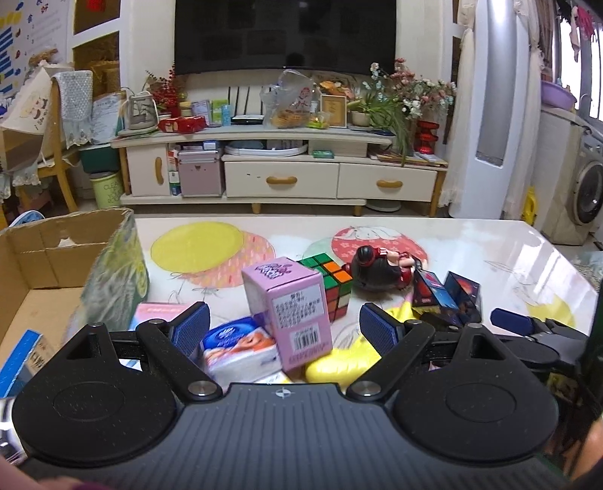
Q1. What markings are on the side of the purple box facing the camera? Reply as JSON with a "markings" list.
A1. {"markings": ["white label with printed text", "barcode"]}

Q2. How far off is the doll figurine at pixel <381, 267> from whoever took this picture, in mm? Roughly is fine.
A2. Roughly 278 mm

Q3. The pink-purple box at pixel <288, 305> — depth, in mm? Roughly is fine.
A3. Roughly 180 mm

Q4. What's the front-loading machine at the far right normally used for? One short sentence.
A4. It's used for washing clothes.

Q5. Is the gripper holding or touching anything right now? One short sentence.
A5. The gripper's blue-tipped fingers are open with the purple box between them, but it doesn't look gripped.

